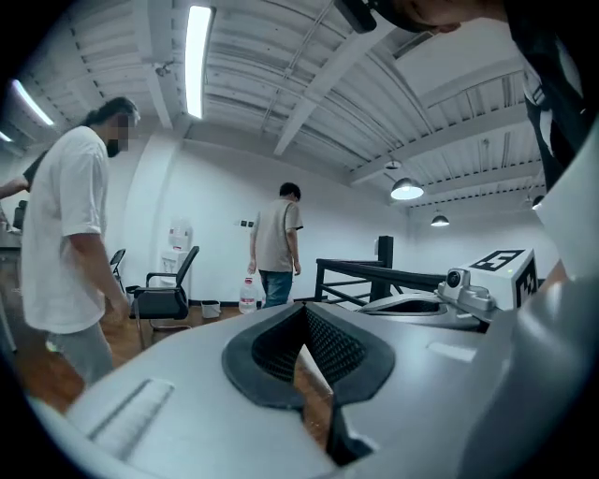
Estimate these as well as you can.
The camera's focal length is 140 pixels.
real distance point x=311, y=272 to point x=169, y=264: 2.1 meters.
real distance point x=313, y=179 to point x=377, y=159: 1.3 meters.
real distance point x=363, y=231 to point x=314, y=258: 1.4 meters.
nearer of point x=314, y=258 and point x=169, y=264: Point x=169, y=264.
